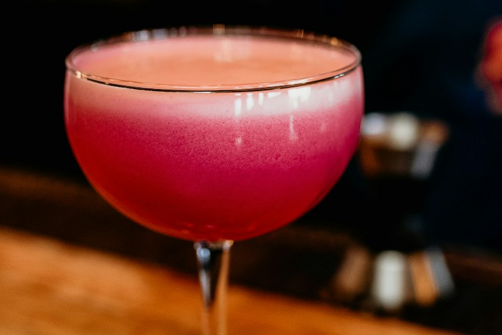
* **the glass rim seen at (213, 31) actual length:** 10.1 centimeters
